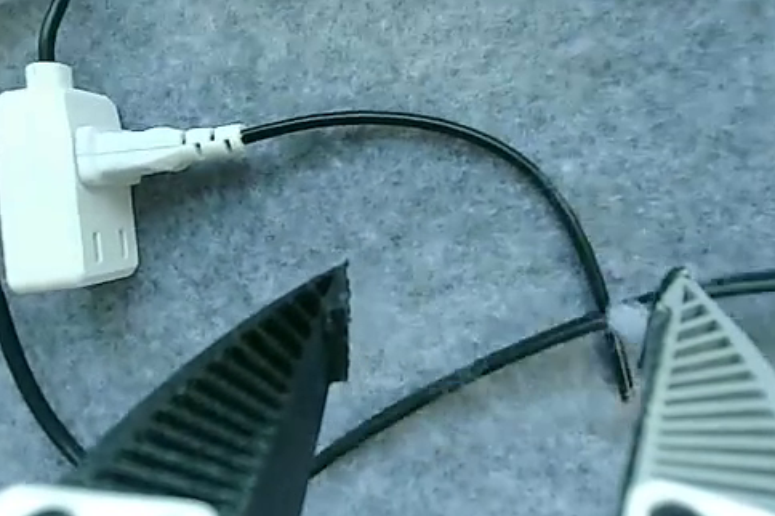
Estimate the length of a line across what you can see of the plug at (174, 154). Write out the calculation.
True span ≈ 3.9 cm
Opposite edges: (76, 157), (242, 153)
Span in the image = √((242 - 76)² + (157 - 153)²) = 166 px
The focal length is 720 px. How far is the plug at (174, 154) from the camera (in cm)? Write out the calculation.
Distance = focal length · true span / span in the image = 720 · 3.9 / 166 = 16.9 cm
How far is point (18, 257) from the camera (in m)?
0.17
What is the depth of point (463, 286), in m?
0.17
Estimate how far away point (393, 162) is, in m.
0.18
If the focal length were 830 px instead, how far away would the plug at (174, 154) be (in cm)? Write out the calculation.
Distance = focal length · true span / span in the image = 830 · 3.9 / 166 = 19.5 cm
